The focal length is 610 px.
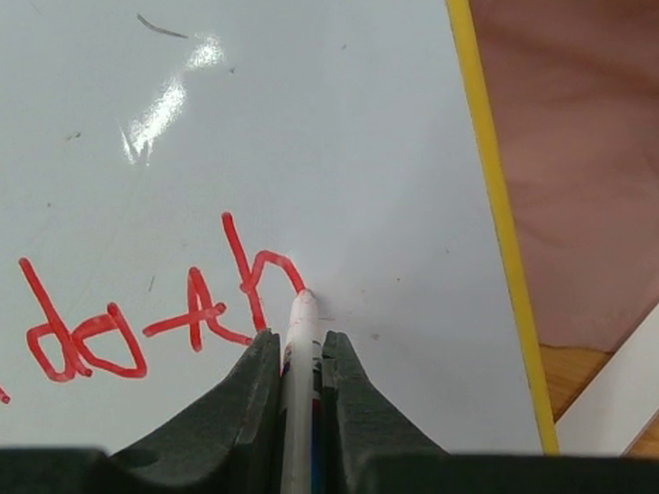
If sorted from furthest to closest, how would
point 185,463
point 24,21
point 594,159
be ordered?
point 594,159
point 24,21
point 185,463

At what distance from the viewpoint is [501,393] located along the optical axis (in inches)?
8.27

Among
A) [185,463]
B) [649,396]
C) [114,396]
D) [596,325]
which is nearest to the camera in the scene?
[185,463]

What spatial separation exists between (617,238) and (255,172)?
8.84 inches

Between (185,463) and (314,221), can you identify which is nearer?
(185,463)

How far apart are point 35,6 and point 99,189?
0.162ft

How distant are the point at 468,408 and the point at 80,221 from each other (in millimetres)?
142

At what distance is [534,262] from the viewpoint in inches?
12.67

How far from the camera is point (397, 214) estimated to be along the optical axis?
18.3cm

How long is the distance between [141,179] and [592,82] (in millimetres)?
264

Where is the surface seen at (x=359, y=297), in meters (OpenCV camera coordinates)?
(0.010, 0.016, 0.192)

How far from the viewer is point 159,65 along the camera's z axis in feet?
0.54

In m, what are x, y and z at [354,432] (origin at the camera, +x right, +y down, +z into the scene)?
(0.004, 0.026, 0.085)

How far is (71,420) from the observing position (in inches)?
7.87

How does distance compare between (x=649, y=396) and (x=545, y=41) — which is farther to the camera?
(x=545, y=41)

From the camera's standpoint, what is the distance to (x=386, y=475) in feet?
0.11

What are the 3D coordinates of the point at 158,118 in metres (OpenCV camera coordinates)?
(-0.047, -0.035, 0.169)

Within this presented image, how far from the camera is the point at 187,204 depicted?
0.18 meters

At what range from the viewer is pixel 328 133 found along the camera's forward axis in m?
0.17

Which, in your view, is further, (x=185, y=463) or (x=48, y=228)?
(x=48, y=228)

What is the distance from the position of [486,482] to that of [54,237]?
6.75 inches

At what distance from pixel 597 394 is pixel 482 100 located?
17.3cm

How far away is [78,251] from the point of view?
0.18 metres
